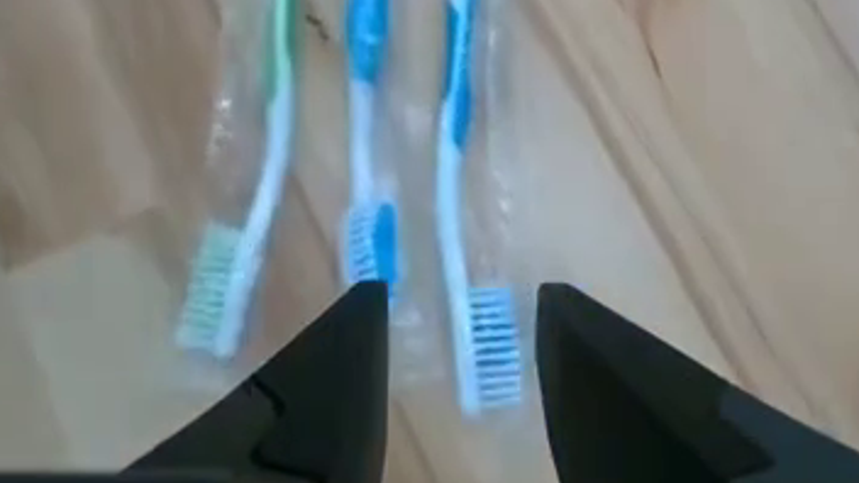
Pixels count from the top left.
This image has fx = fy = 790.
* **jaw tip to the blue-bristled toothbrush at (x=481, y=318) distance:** 8 cm.
